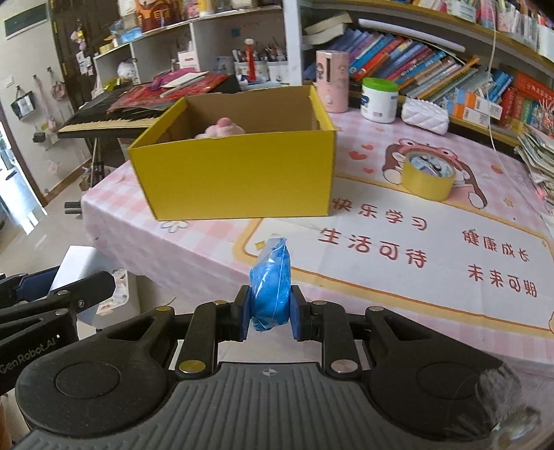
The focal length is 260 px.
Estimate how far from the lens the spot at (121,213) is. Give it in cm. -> 37.5 centimeters
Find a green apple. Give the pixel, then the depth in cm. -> can't see any green apple
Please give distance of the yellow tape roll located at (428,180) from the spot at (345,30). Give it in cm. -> 54.9 centimeters
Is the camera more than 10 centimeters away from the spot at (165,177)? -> yes
